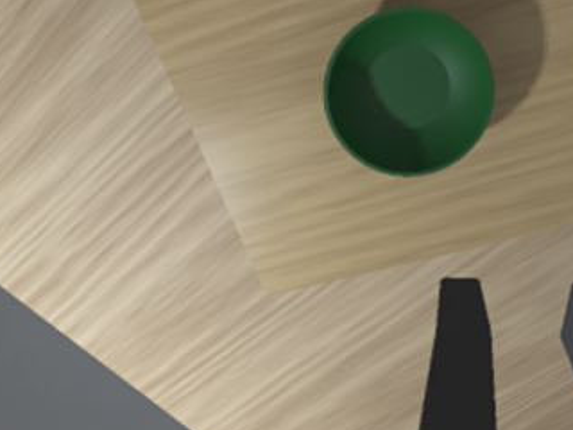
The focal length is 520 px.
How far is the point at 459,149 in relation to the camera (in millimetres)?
329

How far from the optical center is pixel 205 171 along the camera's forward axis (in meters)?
0.406

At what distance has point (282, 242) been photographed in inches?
16.46

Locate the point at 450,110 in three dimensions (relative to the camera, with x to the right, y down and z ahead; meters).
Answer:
(0.112, -0.072, 0.339)

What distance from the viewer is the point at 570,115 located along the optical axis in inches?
12.94

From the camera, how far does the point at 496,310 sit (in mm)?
411

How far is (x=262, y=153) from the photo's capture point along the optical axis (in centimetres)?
38.8

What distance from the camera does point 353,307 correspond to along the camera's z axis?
0.436 meters

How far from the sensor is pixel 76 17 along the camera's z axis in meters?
0.374

